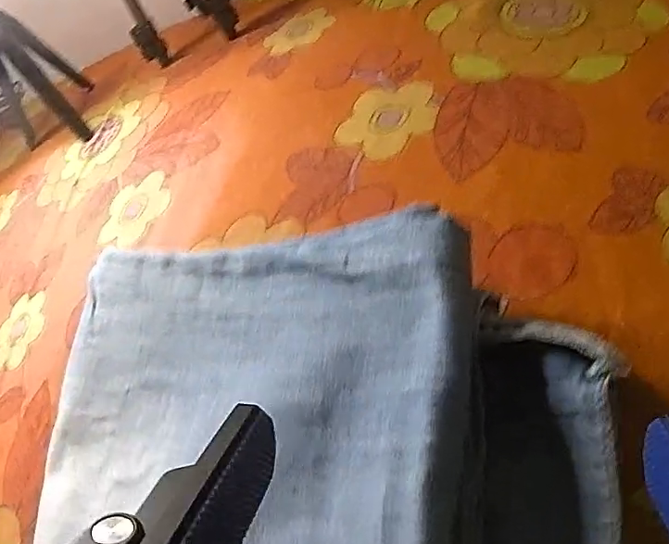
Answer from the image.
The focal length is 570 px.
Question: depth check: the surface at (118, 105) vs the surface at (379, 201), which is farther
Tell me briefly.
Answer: The surface at (118, 105) is farther.

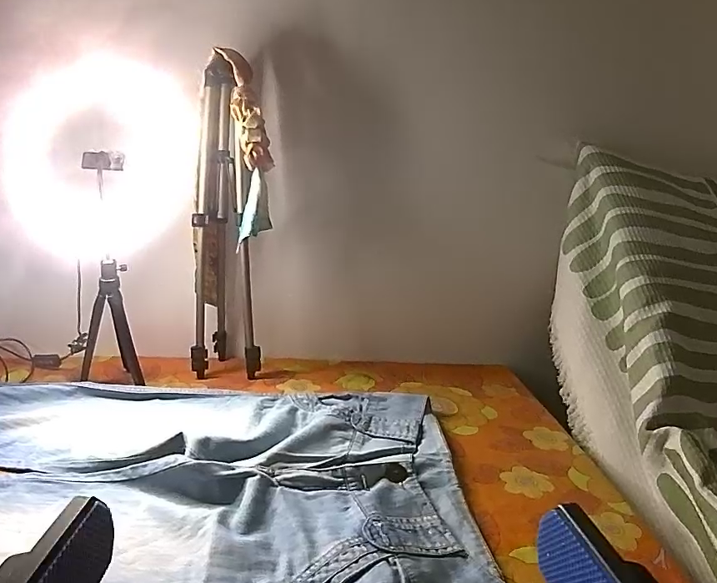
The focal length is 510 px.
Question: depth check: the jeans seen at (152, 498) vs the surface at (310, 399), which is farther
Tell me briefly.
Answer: The surface at (310, 399) is farther.

